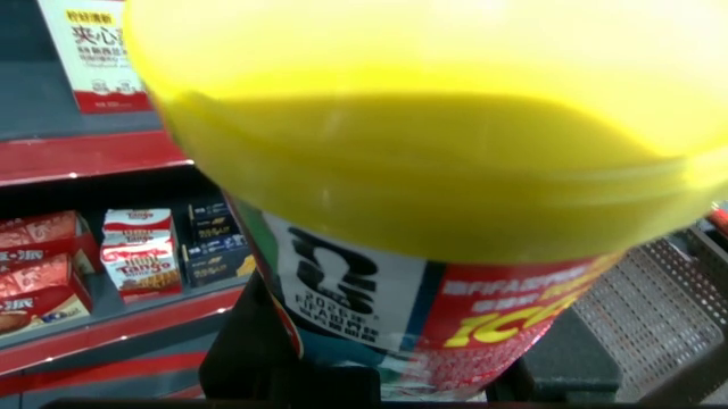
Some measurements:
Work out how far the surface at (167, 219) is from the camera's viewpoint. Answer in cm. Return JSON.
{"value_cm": 66.9}
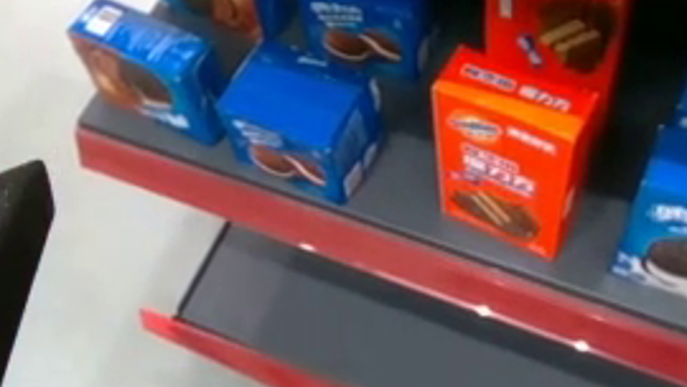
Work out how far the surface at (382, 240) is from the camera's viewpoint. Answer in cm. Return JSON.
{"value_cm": 72.3}
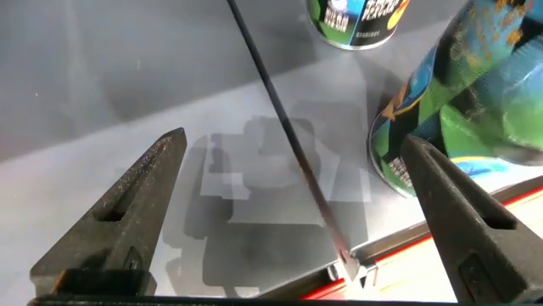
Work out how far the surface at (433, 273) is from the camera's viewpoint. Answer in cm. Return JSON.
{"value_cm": 15.8}
